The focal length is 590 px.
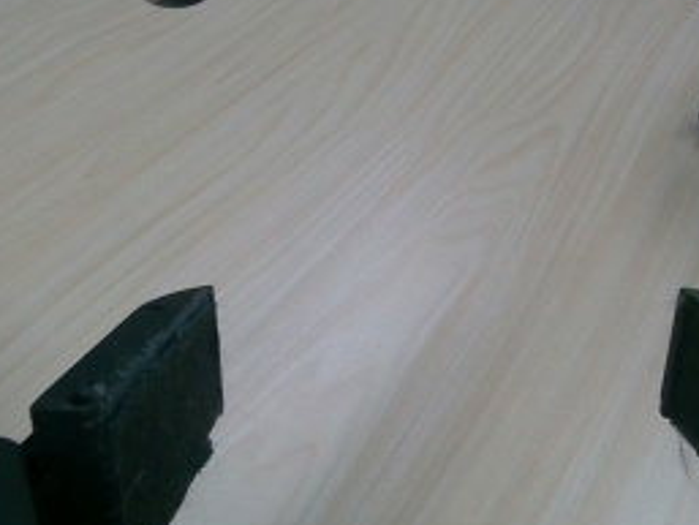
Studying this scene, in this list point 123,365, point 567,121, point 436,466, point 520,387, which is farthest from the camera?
point 567,121

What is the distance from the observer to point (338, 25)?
1.336 feet

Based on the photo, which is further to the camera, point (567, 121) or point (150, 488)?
point (567, 121)

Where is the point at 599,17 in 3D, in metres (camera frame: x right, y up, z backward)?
(0.185, 0.181, -0.429)

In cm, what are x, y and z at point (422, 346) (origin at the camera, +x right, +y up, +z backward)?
(3.3, -3.8, -26.2)

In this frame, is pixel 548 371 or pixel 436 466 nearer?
pixel 436 466

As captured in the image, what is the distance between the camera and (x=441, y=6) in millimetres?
428

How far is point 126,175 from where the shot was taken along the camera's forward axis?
12.56 inches

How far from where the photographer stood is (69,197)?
0.309 metres

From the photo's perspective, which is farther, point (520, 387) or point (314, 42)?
point (314, 42)

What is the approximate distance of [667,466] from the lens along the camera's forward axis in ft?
0.760

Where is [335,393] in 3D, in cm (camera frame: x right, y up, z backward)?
(-0.5, -5.5, -24.8)

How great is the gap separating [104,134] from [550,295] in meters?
0.254

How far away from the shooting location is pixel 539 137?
0.349 metres

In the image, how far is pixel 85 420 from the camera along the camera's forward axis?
64mm

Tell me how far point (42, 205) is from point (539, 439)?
261 mm

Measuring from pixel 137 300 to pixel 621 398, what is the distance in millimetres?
220

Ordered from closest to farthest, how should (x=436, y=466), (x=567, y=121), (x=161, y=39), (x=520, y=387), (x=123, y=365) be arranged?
(x=123, y=365)
(x=436, y=466)
(x=520, y=387)
(x=567, y=121)
(x=161, y=39)

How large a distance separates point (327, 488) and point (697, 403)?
0.545 feet

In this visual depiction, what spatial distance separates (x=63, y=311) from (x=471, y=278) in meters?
0.187

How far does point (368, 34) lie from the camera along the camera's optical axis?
403mm

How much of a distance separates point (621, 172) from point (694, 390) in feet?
0.918

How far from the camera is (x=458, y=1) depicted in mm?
432
